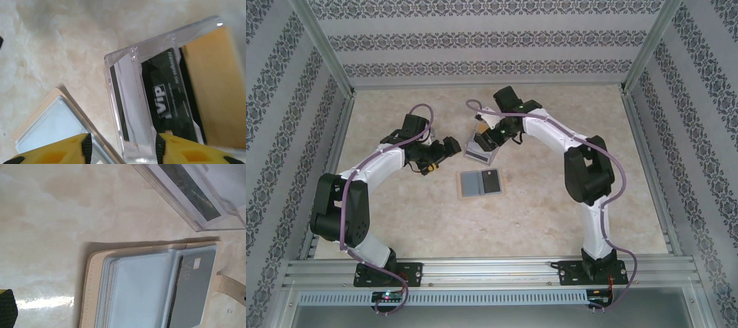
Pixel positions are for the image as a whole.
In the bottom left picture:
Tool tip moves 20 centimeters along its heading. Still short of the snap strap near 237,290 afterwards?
nope
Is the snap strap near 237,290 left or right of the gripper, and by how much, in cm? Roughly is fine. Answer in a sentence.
Seen from the wrist camera, the snap strap near 237,290 is offset from the fingertips by 11 centimeters right.
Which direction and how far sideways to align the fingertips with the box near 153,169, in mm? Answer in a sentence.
The arm's lateral step to align the jaws with the box near 153,169 is 13 millimeters right.
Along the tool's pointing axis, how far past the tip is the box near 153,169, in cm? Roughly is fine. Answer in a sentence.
In the gripper's forward direction, the gap from the tips to the box near 153,169 measures 11 centimeters.
